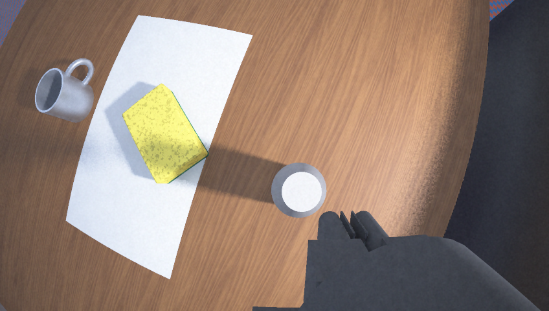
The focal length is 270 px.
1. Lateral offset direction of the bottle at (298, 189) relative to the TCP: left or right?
left
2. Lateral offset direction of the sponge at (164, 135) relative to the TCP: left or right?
left
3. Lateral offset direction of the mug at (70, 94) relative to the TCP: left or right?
left
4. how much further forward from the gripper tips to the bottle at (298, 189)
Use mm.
48 millimeters
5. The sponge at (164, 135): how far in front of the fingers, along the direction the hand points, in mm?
169 millimeters
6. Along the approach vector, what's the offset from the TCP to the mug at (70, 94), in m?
0.17 meters
